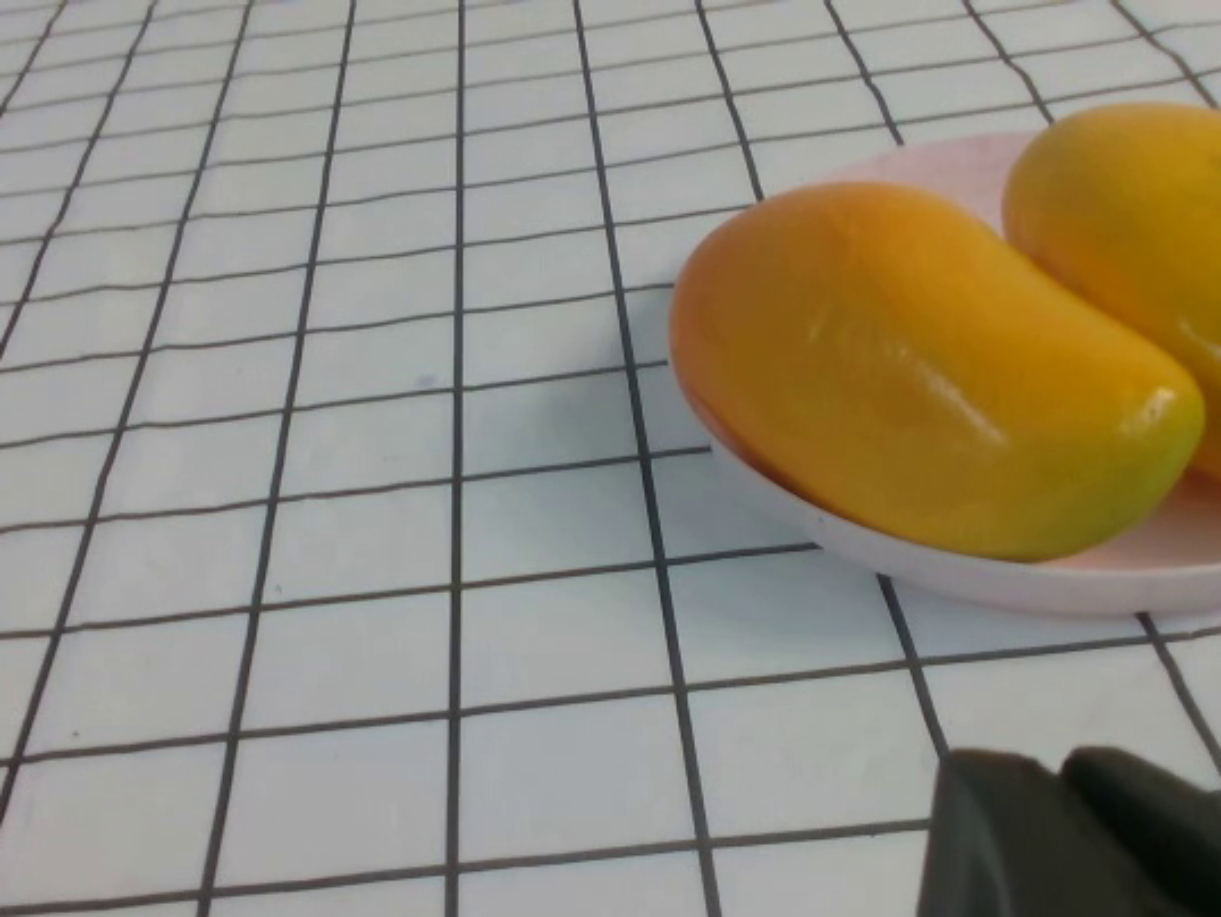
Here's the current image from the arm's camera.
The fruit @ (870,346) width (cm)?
About 6.6 cm
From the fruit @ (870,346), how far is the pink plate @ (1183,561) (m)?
About 0.084 m
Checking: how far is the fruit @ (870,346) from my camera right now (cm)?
About 28.2 cm
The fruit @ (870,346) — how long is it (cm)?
About 11.5 cm
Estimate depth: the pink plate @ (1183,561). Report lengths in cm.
About 29.5 cm
